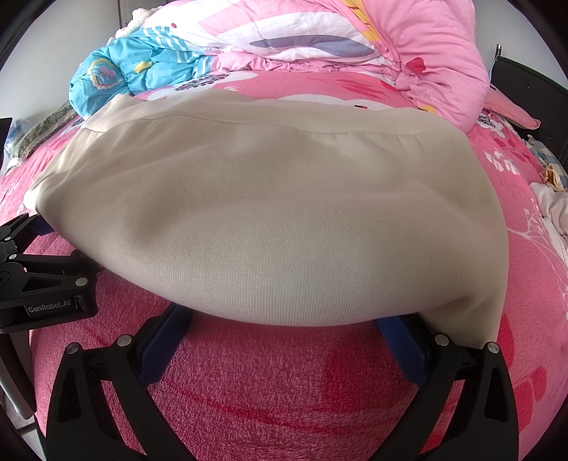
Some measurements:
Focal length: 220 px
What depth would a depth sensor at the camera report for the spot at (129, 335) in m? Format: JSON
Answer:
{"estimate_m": 0.069}
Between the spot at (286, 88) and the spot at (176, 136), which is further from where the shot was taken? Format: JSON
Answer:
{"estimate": "spot at (286, 88)"}
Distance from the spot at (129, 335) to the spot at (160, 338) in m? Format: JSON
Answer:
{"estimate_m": 0.015}
